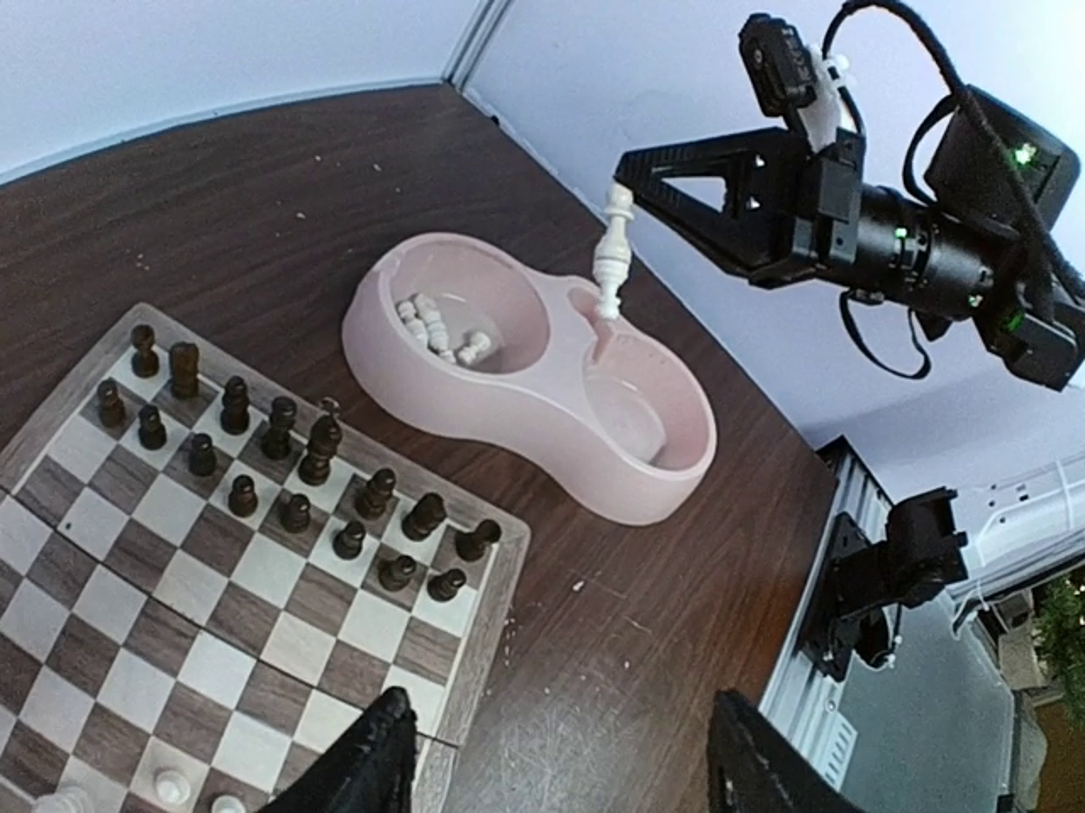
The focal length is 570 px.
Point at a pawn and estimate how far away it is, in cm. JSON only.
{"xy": [111, 407], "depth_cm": 23.3}
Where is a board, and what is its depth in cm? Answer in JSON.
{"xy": [280, 636], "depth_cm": 24.2}
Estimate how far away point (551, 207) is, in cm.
60.1
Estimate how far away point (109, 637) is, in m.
0.195
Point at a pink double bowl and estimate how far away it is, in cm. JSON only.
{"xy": [573, 390], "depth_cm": 39.3}
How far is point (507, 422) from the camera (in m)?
0.384
